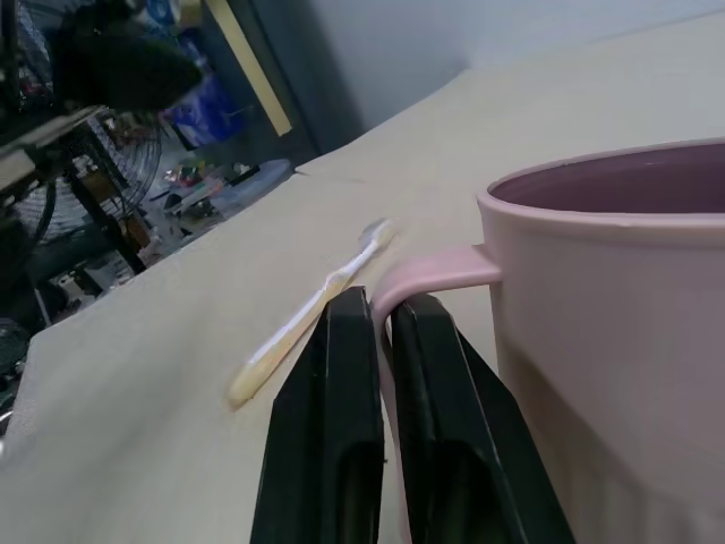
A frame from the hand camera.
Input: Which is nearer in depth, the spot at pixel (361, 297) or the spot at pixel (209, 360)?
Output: The spot at pixel (361, 297).
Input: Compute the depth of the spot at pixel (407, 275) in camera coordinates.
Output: 9.0cm.
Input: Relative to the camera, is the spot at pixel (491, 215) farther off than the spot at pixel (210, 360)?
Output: No.
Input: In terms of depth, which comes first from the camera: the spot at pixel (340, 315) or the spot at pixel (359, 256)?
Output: The spot at pixel (340, 315).
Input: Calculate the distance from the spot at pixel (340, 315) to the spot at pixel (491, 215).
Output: 3.5cm.
